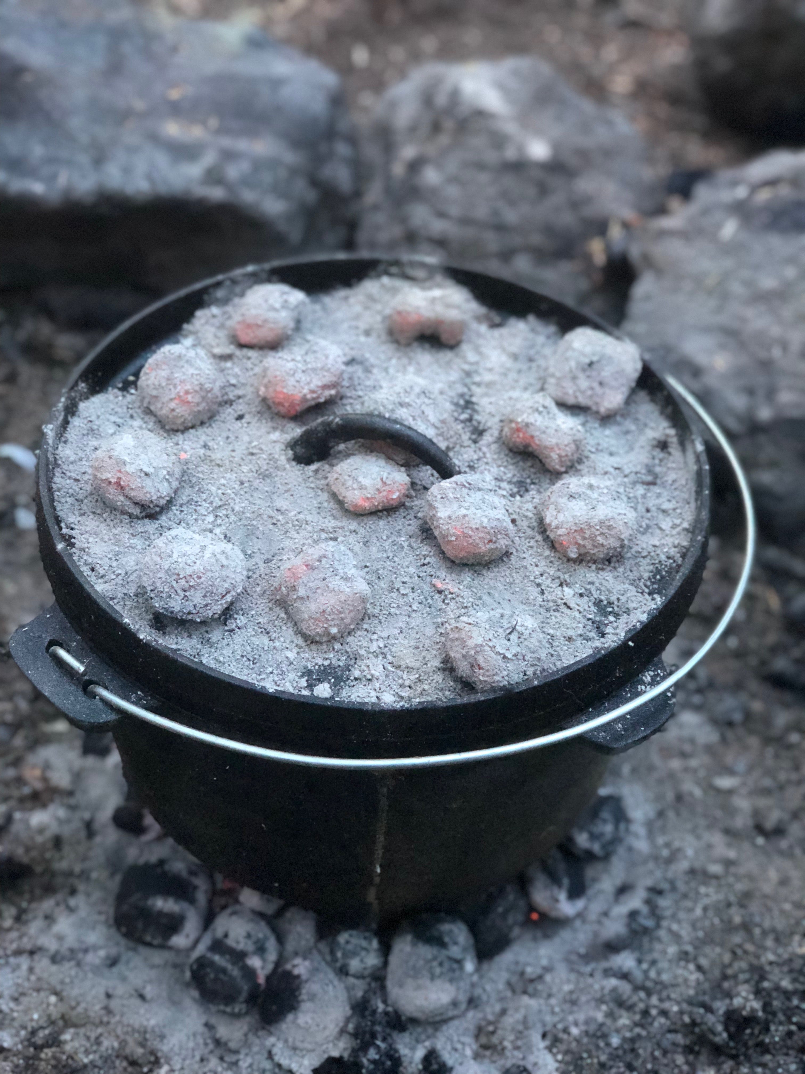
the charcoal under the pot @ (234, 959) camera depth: 66.9 centimetres
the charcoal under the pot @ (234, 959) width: 5.3 centimetres
